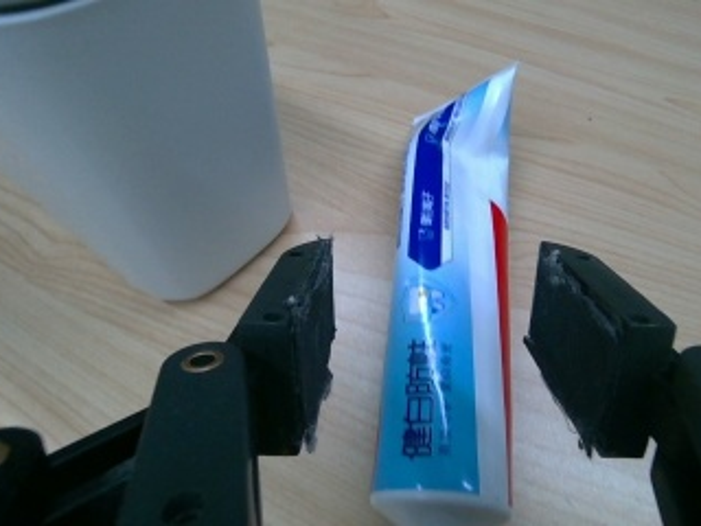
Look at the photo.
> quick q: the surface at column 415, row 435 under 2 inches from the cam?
No
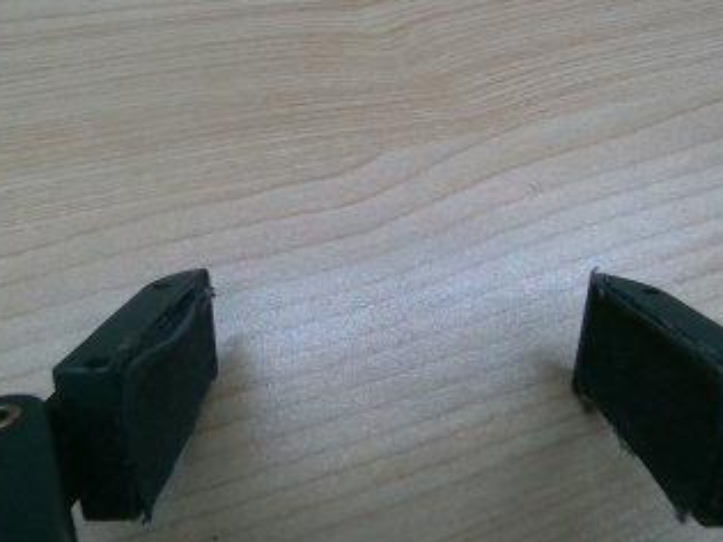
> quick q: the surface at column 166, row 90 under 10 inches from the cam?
Yes
